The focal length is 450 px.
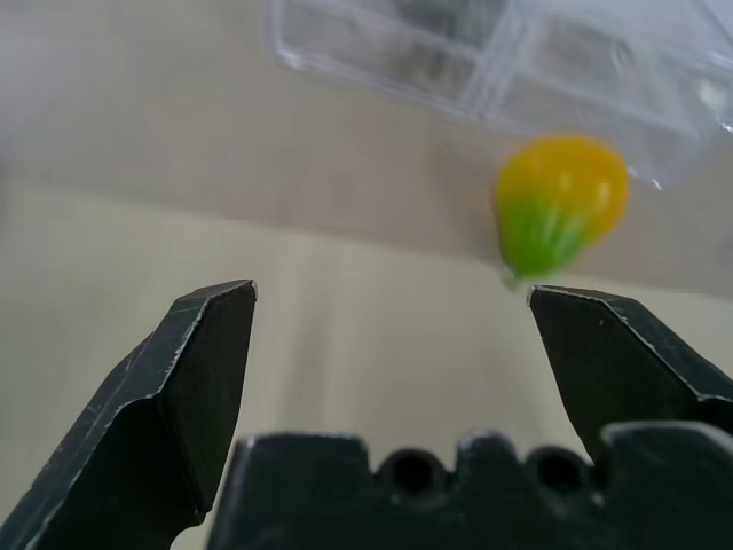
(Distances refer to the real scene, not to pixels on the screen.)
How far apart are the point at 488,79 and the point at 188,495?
30.8 centimetres

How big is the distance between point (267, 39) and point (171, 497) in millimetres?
310

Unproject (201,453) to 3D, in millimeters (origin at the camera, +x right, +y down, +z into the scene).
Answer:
(-24, 27, 66)

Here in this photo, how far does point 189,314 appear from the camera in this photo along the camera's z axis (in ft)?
0.235

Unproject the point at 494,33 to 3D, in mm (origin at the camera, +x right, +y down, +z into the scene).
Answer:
(84, -150, 280)

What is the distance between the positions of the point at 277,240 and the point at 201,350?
143mm

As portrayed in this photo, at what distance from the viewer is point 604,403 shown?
0.076 meters

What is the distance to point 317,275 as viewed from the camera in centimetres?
20.3

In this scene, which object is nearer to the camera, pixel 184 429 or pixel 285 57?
pixel 184 429

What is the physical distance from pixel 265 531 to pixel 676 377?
5.6 centimetres

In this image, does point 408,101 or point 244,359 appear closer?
point 244,359

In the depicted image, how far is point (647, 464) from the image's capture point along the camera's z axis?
1.96 inches

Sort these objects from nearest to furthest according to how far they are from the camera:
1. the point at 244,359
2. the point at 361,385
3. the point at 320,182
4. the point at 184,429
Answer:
the point at 184,429 < the point at 244,359 < the point at 361,385 < the point at 320,182

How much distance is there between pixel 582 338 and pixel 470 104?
0.270m

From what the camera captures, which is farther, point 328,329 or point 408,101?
point 408,101

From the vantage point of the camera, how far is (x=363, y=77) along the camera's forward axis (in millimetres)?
312

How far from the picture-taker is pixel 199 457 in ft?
0.216

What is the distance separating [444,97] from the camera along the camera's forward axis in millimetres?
315

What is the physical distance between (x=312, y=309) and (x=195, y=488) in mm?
126

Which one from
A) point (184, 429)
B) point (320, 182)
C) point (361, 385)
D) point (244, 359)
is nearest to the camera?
point (184, 429)

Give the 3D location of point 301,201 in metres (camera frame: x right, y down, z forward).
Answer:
(-0.029, -0.036, 0.228)

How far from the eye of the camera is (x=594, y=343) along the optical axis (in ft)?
0.257

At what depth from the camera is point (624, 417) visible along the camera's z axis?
70 mm
